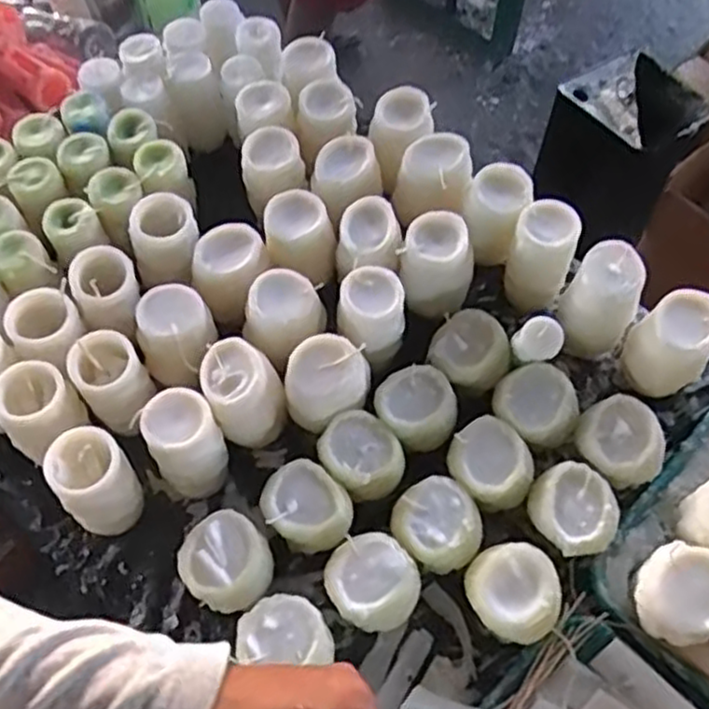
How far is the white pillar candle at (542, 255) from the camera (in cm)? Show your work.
Opposite edges: (557, 199), (523, 312)
Physical size ≈ 11.8 cm
Size in the image = √((557 − 523)² + (312 − 199)²) = 118 px
Focal length ≈ 730 px
Depth = focal length × physical size ÷ size in the image = 730 × 11.8 ÷ 118 = 73.0 cm
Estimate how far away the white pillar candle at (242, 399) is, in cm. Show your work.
Opposite edges: (218, 341), (270, 443)
Physical size ≈ 10.4 cm
Size in the image = √((270 − 218)² + (443 − 341)²) = 114 px
Depth = focal length × physical size ÷ size in the image = 730 × 10.4 ÷ 114 = 66.6 cm
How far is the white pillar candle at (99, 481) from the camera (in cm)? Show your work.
Opposite edges: (62, 434), (126, 531)
Physical size ≈ 9.9 cm
Size in the image = √((126 − 62)² + (531 − 434)²) = 116 px
Depth = focal length × physical size ÷ size in the image = 730 × 9.9 ÷ 116 = 62.3 cm
